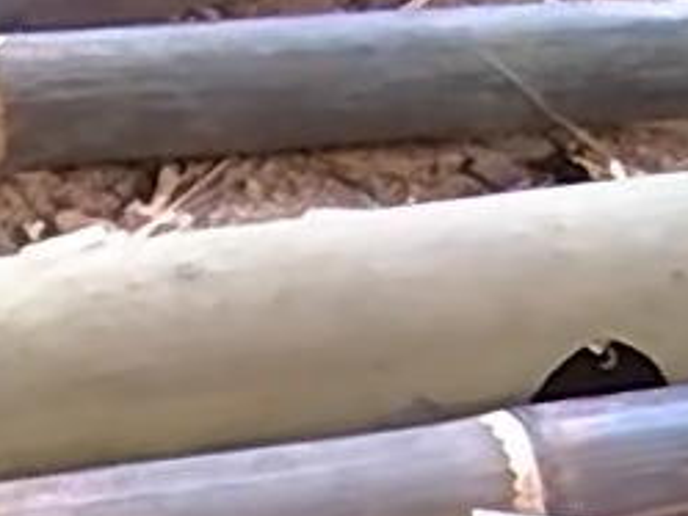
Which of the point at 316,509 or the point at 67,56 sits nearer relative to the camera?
the point at 316,509

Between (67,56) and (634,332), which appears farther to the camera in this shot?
(67,56)

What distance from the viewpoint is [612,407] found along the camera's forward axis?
539mm

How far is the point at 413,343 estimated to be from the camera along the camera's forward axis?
1.797 feet

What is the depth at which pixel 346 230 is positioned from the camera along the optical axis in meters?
0.571

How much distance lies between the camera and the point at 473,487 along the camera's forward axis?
0.518m

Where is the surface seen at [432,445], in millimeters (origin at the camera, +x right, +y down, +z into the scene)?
(28, 59, 531)

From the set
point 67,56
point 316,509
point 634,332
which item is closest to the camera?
point 316,509

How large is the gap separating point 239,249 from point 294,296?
0.024 metres

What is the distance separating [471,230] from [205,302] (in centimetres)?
9.5

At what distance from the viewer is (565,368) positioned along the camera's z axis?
561 mm

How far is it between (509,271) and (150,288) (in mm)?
118

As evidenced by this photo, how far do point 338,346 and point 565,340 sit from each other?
0.074 metres

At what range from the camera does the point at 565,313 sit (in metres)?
0.554

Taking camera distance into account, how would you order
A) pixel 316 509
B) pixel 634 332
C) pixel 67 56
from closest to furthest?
pixel 316 509 < pixel 634 332 < pixel 67 56

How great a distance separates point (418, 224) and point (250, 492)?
4.59 inches

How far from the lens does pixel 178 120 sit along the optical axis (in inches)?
27.34

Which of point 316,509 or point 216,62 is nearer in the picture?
point 316,509

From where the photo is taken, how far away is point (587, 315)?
55.5 cm

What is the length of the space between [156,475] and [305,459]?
0.152 ft

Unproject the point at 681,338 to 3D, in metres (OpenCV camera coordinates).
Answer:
(0.114, 0.027, 0.568)

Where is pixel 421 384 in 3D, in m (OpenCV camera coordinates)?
(0.025, 0.041, 0.545)

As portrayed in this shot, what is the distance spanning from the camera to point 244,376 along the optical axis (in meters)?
0.539
